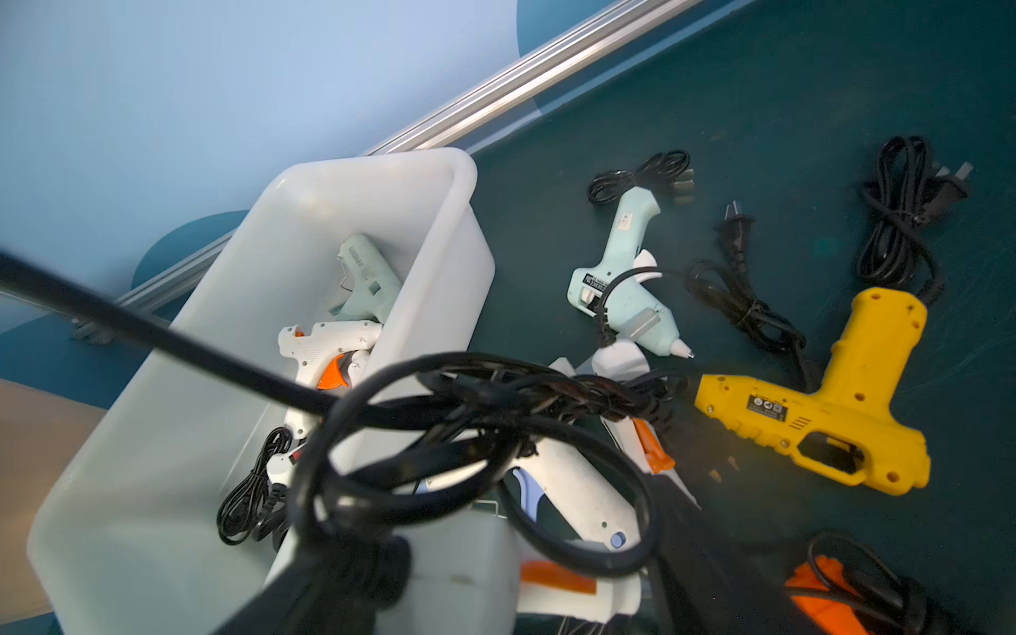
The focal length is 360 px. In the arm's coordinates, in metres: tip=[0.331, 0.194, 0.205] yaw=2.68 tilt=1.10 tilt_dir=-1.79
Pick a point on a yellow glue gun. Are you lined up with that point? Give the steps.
Yellow glue gun: pixel (837, 431)
Spot straight below the gripper: (622, 532)
Gap right in the image ≈ 0.129 m
Gap up in the image ≈ 0.045 m
Image right, in the arm's axes = (cos(yaw), sin(yaw)) = (cos(2.68), sin(2.68)) = (-0.895, 0.445)
Image up, in the arm's axes = (-sin(yaw), cos(yaw)) = (-0.445, -0.895)
Move = gap right × image right + gap up × image up = 0.129 × (-0.895, 0.445) + 0.045 × (-0.445, -0.895) = (-0.135, 0.017) m
Goal = tip + move = (0.331, 0.194) + (-0.135, 0.017) = (0.196, 0.211) m
Length of the move = √((-0.135)² + 0.017²) = 0.136 m
Lined up (within 0.02 m)? 0.136 ≥ 0.02, so no
